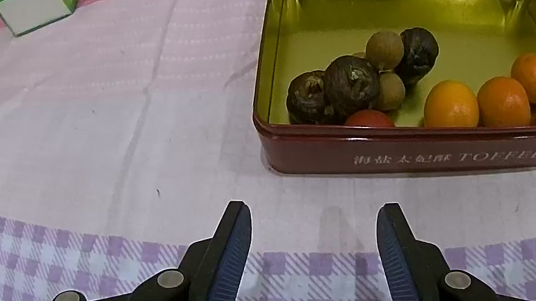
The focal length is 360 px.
the small round brown longan-like fruit @ (385, 46) breadth: 0.024 m
farther item, the round orange tangerine @ (450, 104) vs the shiny gold square tin tray @ (489, 9): The shiny gold square tin tray
estimated depth of the small round brown longan-like fruit @ (385, 46): 0.214 m
